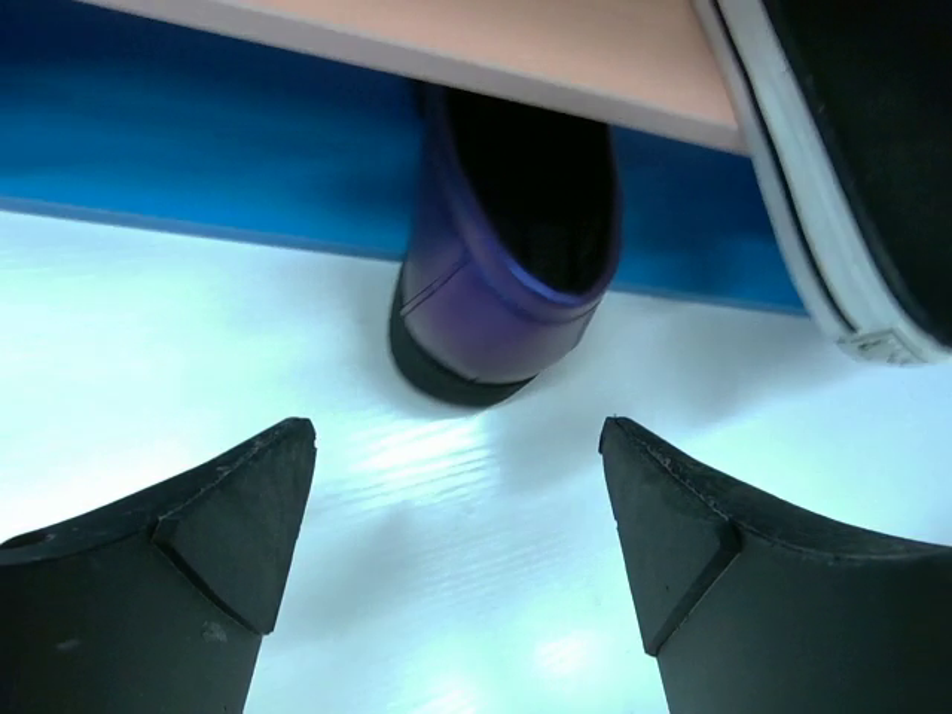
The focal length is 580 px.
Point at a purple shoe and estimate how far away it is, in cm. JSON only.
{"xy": [510, 264], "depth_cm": 18.3}
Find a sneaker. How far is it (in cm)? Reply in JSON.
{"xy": [838, 82], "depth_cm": 16.1}
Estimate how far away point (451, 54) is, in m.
0.163
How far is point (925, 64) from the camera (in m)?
0.148
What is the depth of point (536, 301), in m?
0.187
